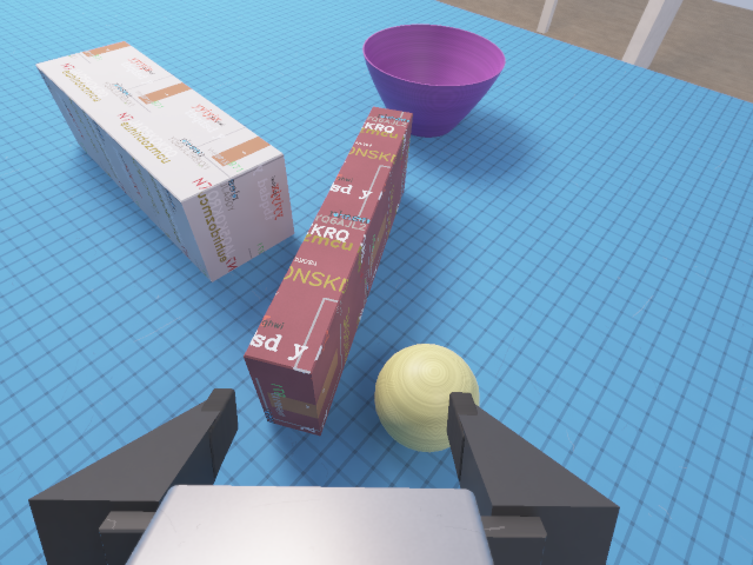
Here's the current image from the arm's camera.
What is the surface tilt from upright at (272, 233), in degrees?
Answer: 0
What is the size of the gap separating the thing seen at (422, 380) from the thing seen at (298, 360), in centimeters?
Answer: 2.5
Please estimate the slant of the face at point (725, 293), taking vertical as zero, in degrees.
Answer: 90
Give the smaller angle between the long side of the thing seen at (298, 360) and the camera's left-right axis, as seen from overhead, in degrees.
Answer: 76
